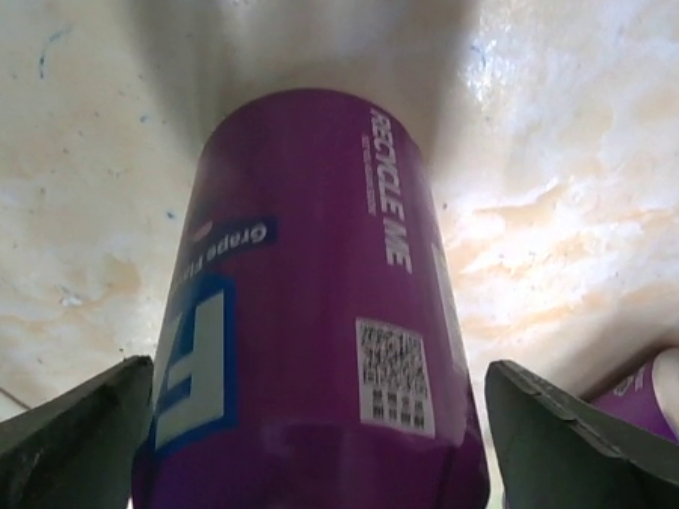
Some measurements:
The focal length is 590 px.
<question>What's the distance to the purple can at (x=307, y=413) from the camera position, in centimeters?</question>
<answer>Around 9.1 centimeters</answer>
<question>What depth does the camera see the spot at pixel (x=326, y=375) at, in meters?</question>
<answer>Around 0.096 meters</answer>
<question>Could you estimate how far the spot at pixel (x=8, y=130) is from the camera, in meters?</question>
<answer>Around 0.165 meters</answer>
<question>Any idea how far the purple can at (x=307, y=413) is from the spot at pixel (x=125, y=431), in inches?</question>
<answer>Around 2.0 inches</answer>
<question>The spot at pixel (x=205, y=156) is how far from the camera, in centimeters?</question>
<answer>Around 15.6 centimeters</answer>
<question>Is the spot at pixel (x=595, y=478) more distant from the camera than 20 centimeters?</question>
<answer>No</answer>
